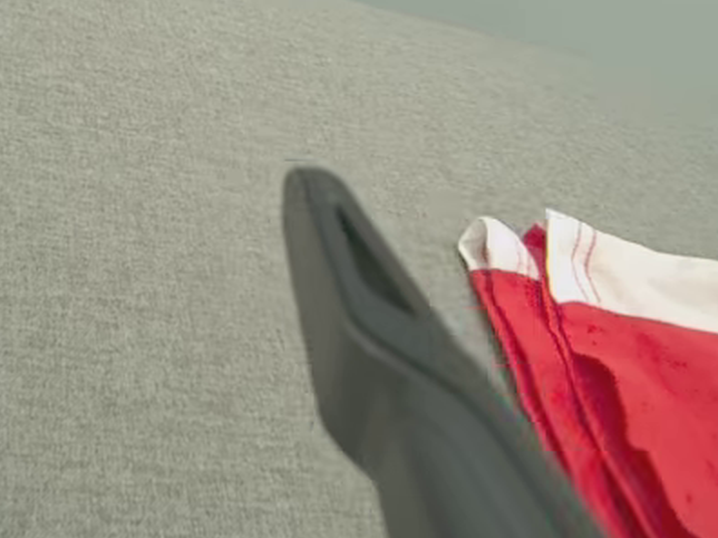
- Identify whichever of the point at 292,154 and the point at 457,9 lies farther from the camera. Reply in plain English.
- Checking the point at 292,154 against the point at 457,9, the farther from the camera turns out to be the point at 457,9.
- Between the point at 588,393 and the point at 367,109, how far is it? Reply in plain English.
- The point at 588,393 lies at a distance from the point at 367,109 of about 5in.
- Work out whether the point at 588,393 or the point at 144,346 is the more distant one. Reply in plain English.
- Seen from the camera, of the point at 588,393 and the point at 144,346 the further one is the point at 588,393.
